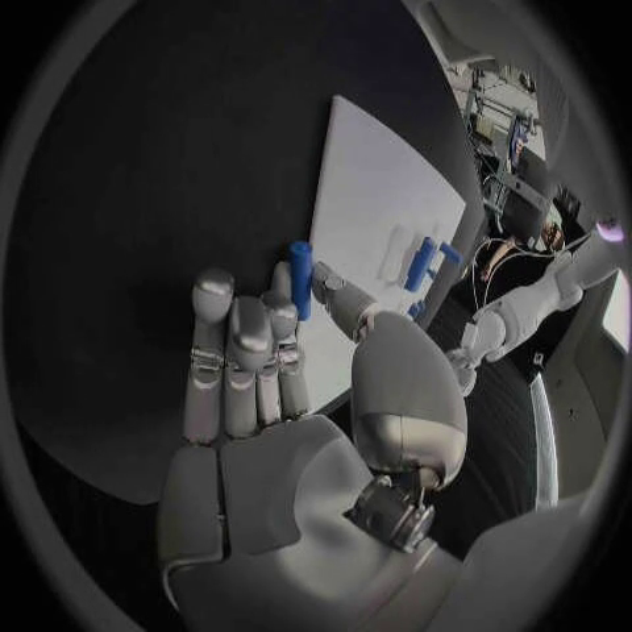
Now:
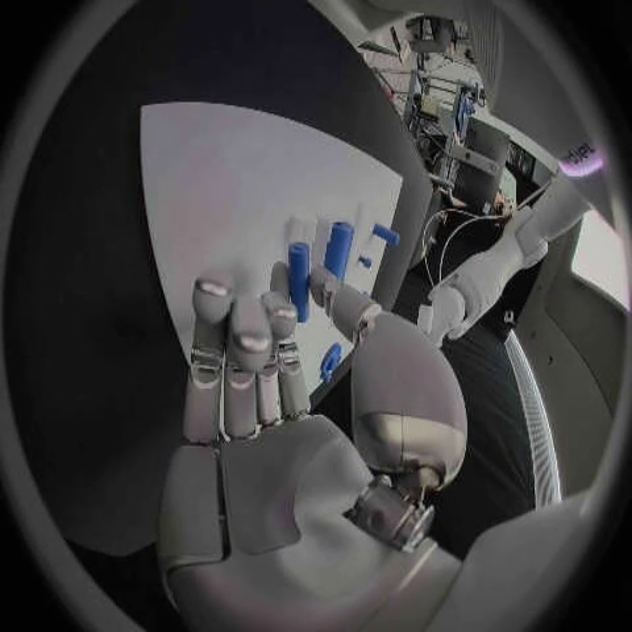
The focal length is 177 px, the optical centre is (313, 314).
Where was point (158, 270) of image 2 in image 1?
[298, 233]
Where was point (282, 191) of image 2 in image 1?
[395, 199]
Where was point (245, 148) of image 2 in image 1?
[382, 156]
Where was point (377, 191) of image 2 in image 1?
[448, 212]
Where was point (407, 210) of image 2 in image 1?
[463, 231]
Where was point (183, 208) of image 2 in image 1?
[334, 188]
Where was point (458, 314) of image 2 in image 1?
[498, 339]
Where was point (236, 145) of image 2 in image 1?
[377, 152]
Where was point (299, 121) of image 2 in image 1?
[414, 145]
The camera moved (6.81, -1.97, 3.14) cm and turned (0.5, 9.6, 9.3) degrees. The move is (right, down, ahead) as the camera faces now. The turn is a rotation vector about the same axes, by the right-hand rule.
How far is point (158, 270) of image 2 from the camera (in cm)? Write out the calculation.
Same point in image 1: (298, 233)
Lens distortion: too large to triangulate
Depth ≈ 9.5 cm
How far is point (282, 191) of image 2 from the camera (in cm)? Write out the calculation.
Same point in image 1: (395, 199)
Lens distortion: too large to triangulate
Depth ≈ 13.9 cm
